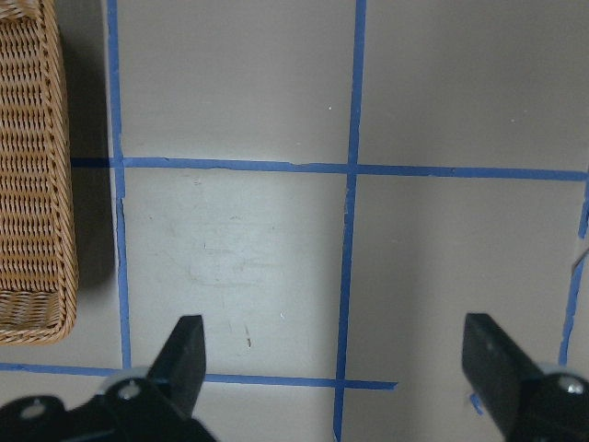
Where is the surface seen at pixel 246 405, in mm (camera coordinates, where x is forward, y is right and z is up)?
(486, -63, -210)

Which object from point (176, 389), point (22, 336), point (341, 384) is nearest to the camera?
point (176, 389)

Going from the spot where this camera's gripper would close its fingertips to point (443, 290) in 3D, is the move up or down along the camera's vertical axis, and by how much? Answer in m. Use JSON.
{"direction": "down", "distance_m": 0.036}

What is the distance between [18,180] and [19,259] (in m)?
0.081

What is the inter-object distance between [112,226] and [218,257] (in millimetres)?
116

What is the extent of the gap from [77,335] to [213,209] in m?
0.213

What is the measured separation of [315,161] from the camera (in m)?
0.434

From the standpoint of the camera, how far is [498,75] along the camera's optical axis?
0.414m

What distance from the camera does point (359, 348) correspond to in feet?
1.541

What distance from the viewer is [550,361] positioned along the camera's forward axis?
465 mm

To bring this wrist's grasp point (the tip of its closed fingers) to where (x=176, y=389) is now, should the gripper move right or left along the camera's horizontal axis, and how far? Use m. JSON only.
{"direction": "left", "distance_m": 0.045}

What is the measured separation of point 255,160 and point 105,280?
20.9 centimetres

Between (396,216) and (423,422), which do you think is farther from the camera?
(423,422)

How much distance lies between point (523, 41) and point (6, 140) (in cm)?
50.9

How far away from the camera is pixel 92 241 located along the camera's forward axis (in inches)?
18.00

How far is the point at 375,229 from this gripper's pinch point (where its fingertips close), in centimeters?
29.5

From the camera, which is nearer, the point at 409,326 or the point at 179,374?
the point at 179,374

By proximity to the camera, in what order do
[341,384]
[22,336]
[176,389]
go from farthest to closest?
[341,384]
[22,336]
[176,389]

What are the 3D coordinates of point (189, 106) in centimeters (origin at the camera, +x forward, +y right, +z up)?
(42.8, -11.2, 11.3)

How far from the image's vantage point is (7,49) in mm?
409

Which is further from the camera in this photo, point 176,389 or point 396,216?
point 396,216

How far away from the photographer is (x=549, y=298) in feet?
1.486

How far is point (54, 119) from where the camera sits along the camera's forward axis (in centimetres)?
38.4

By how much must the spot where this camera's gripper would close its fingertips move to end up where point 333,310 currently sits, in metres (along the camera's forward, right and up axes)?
(0.303, 0.022, -0.059)

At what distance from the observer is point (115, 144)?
0.437 metres

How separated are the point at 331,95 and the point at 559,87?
0.219 m

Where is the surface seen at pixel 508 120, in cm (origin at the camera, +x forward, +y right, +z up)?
(42.1, 20.2, 9.7)
